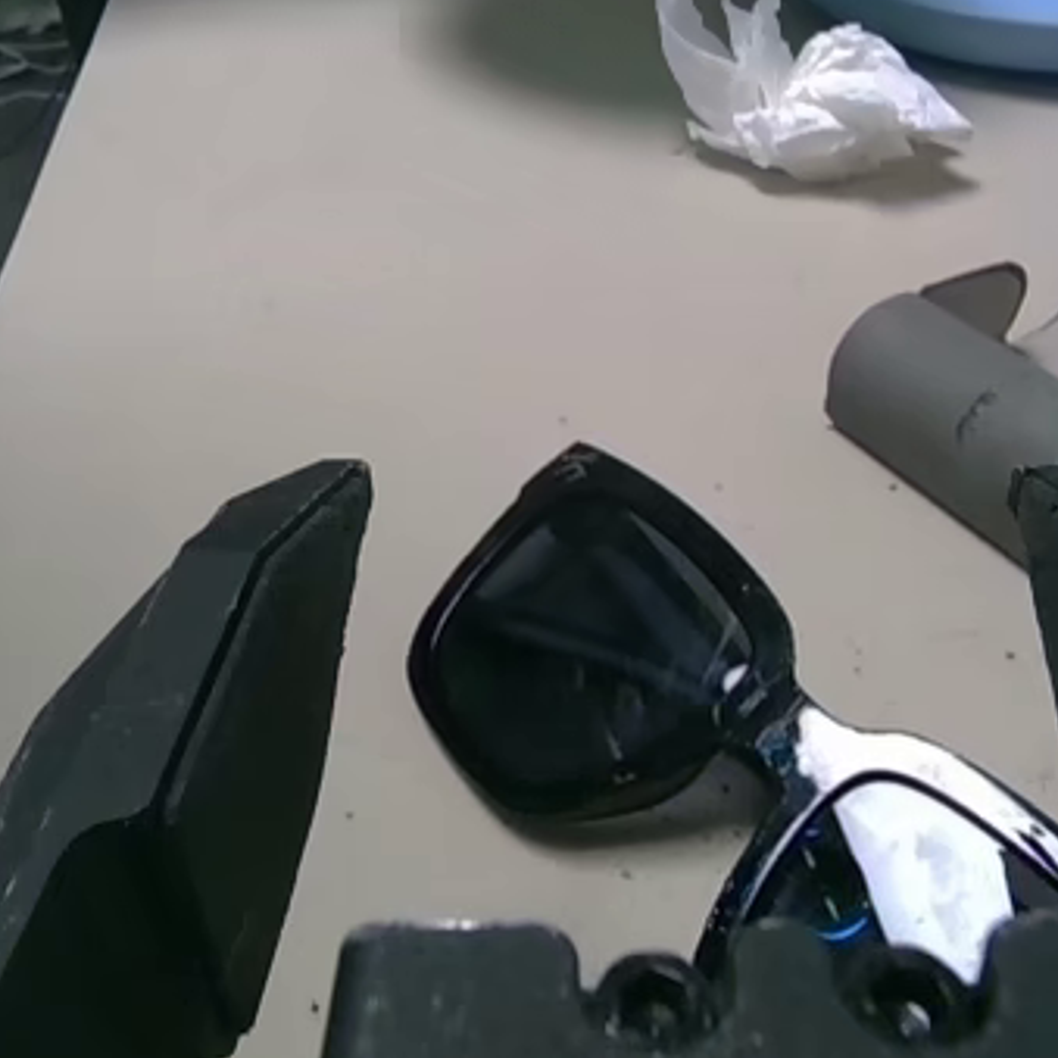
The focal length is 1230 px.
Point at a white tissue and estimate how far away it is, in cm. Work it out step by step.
Pixel: (834, 110)
Endpoints: (660, 25), (912, 150)
Size in pixels = sqrt((912 - 660)**2 + (150 - 25)**2) = 281 px
Physical size ~ 7.9 cm
Depth = focal length * physical size / size in pixels = 1230 * 7.9 / 281 = 34.6 cm
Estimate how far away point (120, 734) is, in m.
0.08
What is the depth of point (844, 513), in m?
0.23
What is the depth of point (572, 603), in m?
0.19
